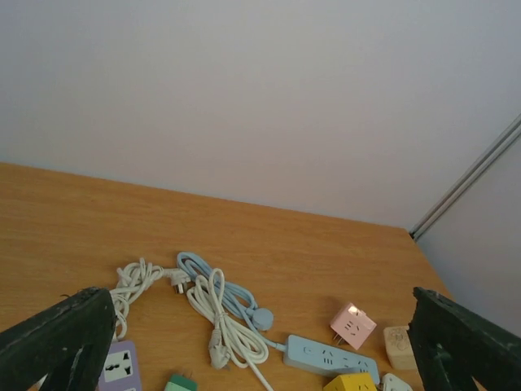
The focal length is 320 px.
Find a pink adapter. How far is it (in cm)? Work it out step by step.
Position in the image: (352, 325)
Opposite edges: (335, 316), (365, 339)
Span in the image = √((365 - 335)² + (339 - 316)²) = 38 px
Physical span ≈ 6.4 cm
Depth = focal length · physical span / span in the image = 320 · 6.4 / 38 = 53.9 cm
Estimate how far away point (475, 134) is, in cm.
81.8
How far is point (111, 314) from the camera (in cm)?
9.4
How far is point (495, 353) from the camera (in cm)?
6.1
